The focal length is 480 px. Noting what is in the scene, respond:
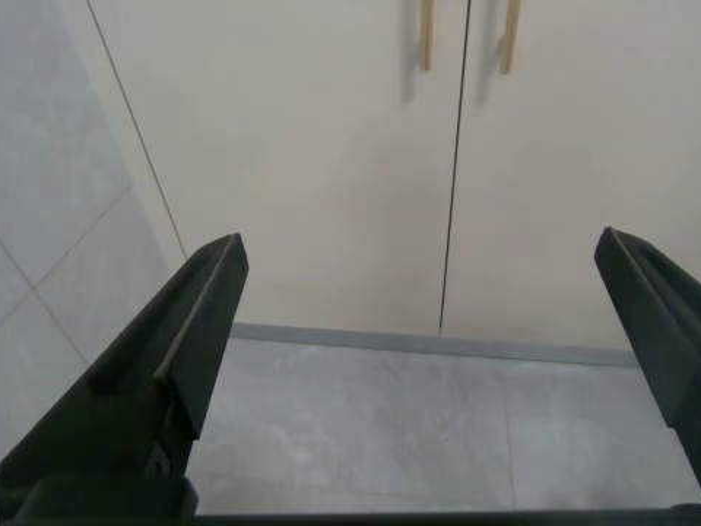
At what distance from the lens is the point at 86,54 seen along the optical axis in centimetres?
54.7

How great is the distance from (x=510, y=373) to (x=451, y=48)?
579 millimetres

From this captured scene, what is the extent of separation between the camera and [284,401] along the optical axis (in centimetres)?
82.9

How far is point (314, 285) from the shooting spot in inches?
29.12

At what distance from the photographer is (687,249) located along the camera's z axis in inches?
23.02

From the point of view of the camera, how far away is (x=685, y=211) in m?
0.550

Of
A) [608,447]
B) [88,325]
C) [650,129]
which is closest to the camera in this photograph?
[650,129]

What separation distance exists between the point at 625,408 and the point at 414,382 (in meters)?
0.363

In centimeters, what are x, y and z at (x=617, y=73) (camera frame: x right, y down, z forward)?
(27.3, -19.4, 46.3)

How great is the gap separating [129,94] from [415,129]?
13.20 inches

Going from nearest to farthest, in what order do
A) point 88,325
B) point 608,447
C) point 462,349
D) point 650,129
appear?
1. point 650,129
2. point 88,325
3. point 608,447
4. point 462,349

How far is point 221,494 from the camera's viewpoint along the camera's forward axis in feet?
2.367

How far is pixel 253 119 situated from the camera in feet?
1.863

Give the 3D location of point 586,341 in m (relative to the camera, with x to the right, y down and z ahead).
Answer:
(0.379, 0.126, 0.729)

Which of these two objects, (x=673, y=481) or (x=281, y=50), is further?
(x=673, y=481)

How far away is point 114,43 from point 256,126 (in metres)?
0.168

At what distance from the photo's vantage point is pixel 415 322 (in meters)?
0.763

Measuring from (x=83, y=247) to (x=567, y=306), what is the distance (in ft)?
2.150

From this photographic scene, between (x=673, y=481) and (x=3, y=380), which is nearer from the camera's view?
(x=3, y=380)

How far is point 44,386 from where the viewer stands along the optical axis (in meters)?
0.544

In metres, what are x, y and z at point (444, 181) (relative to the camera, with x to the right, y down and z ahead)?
(0.117, -0.101, 0.582)

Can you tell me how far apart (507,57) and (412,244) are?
0.278 metres

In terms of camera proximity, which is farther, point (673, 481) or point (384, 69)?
point (673, 481)
